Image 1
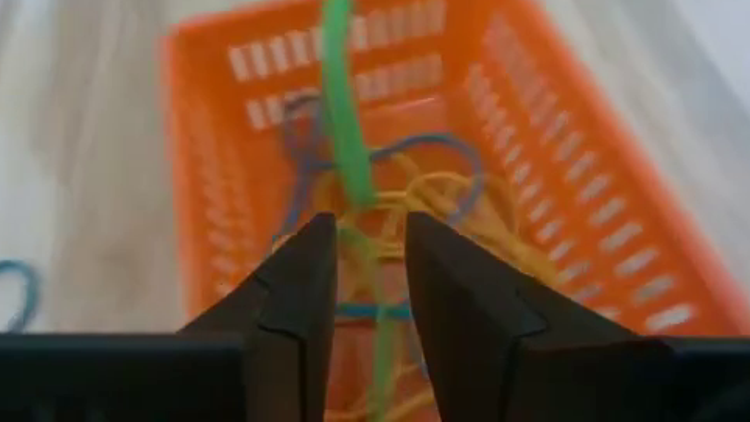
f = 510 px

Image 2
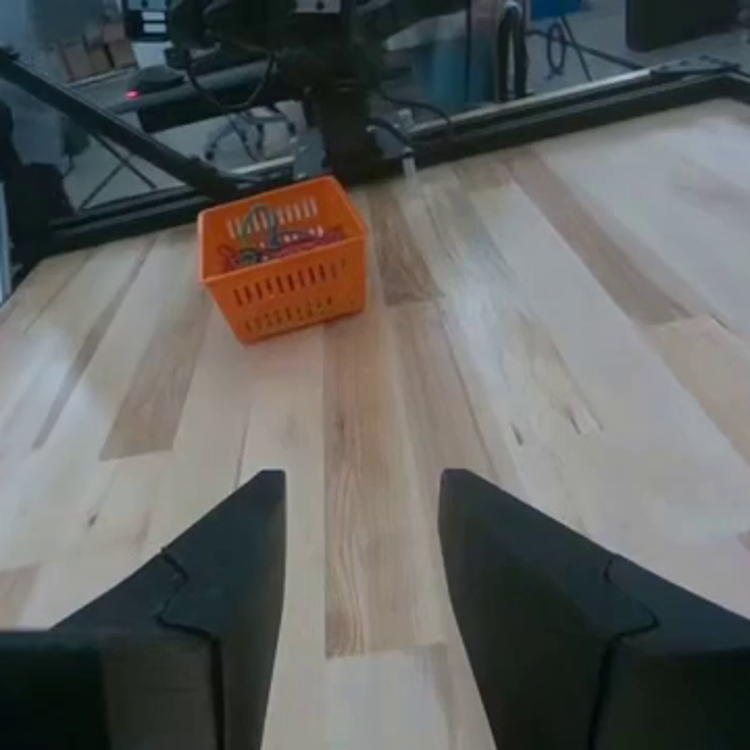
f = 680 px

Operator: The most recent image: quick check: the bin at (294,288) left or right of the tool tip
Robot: left
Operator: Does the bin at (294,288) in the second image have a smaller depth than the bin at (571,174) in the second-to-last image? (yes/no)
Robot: no
